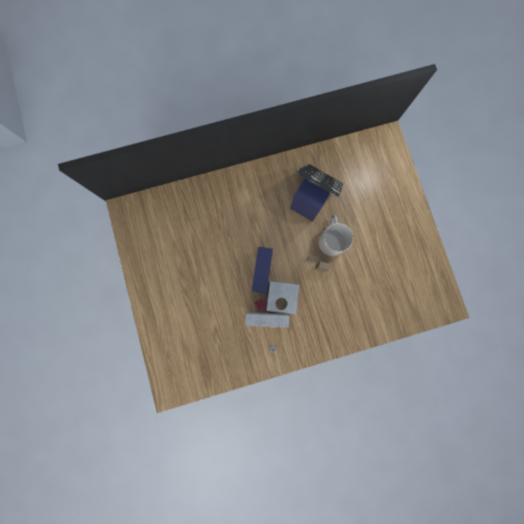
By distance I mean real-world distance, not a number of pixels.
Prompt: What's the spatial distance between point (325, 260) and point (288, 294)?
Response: 17.2 cm

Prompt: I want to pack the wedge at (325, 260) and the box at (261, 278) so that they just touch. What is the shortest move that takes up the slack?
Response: 12.4 cm

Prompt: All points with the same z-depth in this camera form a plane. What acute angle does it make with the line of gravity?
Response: 83 degrees

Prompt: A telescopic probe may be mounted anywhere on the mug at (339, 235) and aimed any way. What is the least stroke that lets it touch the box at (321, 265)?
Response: 4.1 cm

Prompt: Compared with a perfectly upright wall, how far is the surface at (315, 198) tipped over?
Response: 89 degrees

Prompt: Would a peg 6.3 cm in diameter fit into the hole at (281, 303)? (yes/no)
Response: No

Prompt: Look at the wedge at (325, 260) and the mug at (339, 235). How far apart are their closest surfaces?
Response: 1.6 cm

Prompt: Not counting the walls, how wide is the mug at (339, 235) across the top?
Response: 9.1 cm

